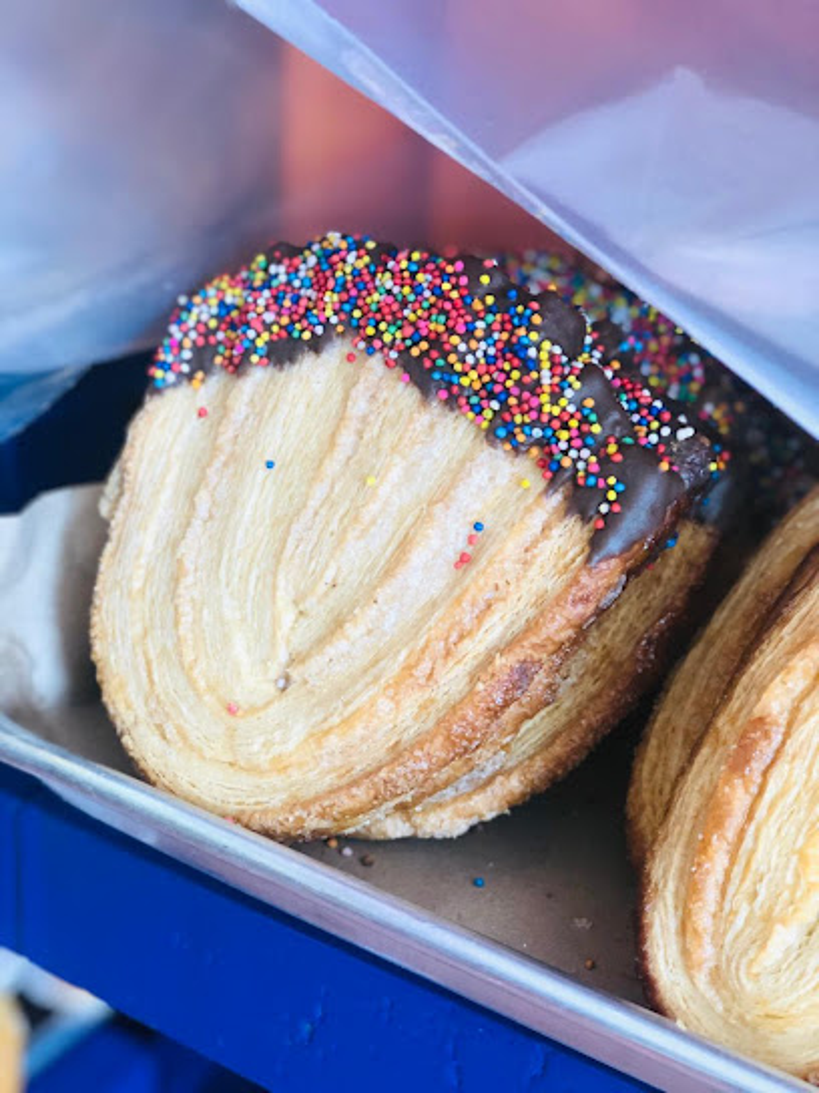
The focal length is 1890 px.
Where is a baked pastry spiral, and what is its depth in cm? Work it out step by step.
Location: (388, 541)
Endpoints: (123, 740), (623, 366)
Span in pixels = sqrt((623 - 123)**2 + (740 - 366)**2) = 624 px
Actual span ~ 10.5 cm
Depth = focal length * actual span / span in pixels = 1890 * 10.5 / 624 = 31.8 cm
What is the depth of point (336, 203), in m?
0.370
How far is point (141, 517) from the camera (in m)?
0.340
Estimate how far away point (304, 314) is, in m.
0.337
